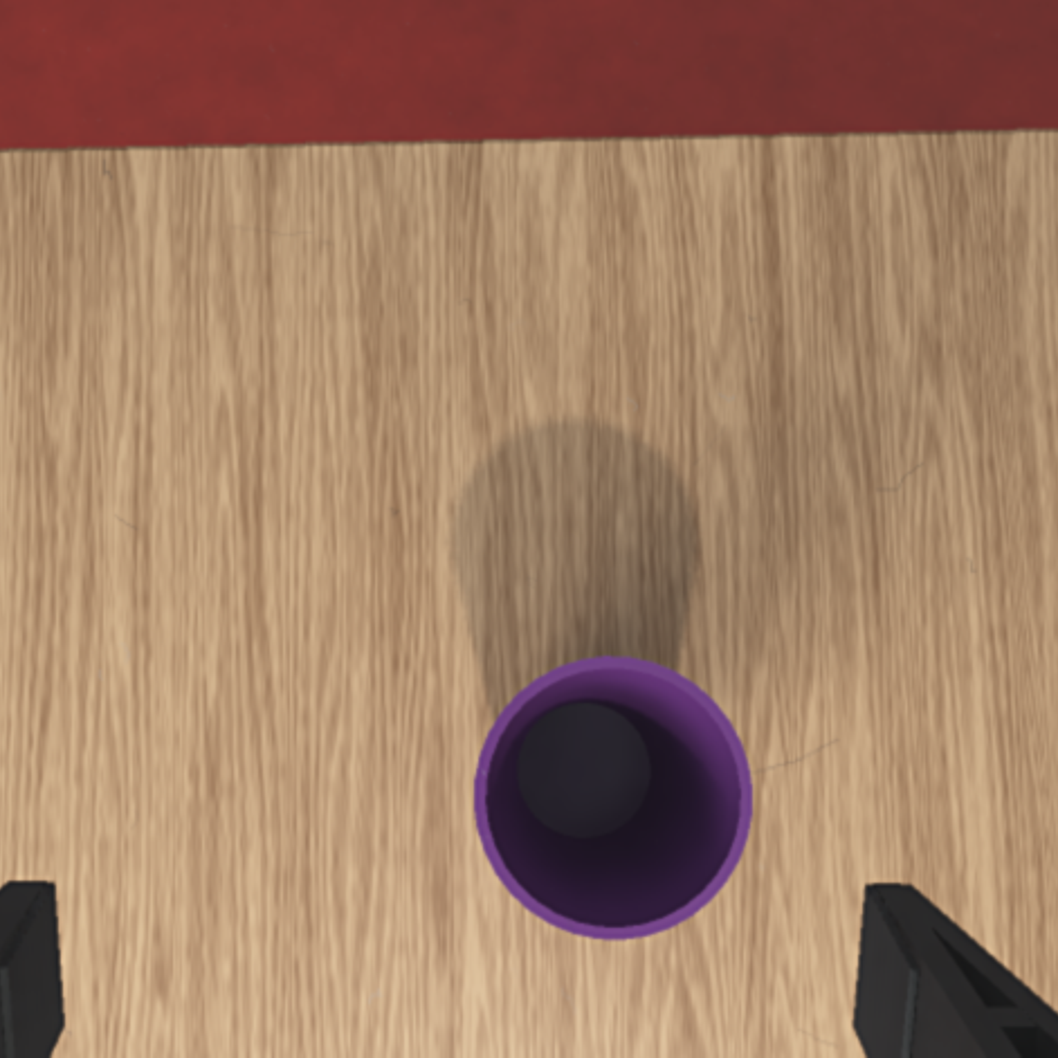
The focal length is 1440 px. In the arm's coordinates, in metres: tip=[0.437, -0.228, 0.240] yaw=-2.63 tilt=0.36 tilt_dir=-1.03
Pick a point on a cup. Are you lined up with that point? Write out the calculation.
Cup: pixel (612, 798)
Spot straight below the gripper: (474, 780)
Gap right in the image ≈ 0.043 m
Gap up in the image ≈ -0.013 m
Image right, in the arm's axes = (cos(yaw), sin(yaw)) = (cos(-2.63), sin(-2.63)) = (-0.872, -0.490)
Image up, in the arm's axes = (-sin(yaw), cos(yaw)) = (0.490, -0.872)
Move = gap right × image right + gap up × image up = 0.043 × (-0.872, -0.490) + (-0.013) × (0.490, -0.872) = (-0.044, -0.010) m
Target = tip + move = (0.437, -0.228) + (-0.044, -0.010) = (0.393, -0.238) m
Length of the move = √((-0.044)² + (-0.010)²) = 0.045 m
Lined up (within 0.02 m)? 0.045 ≥ 0.02, so no
